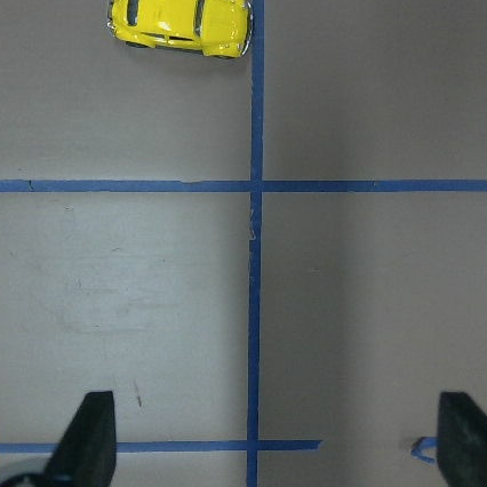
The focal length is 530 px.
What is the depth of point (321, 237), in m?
0.462
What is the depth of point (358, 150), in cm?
45.1
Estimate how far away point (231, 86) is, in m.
0.441
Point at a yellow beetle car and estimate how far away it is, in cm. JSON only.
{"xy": [149, 15], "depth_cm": 40.4}
